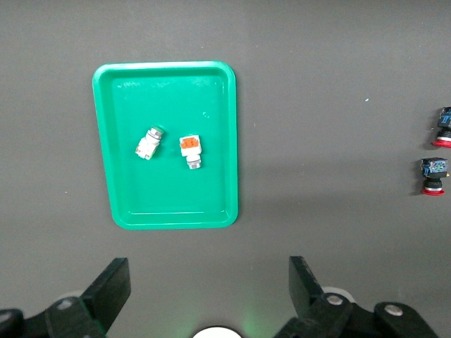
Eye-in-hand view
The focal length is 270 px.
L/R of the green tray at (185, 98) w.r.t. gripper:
left
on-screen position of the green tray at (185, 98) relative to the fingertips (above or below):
above
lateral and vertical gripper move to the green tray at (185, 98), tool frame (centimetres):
7.2 left, then 17.2 up
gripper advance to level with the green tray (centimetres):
38.6
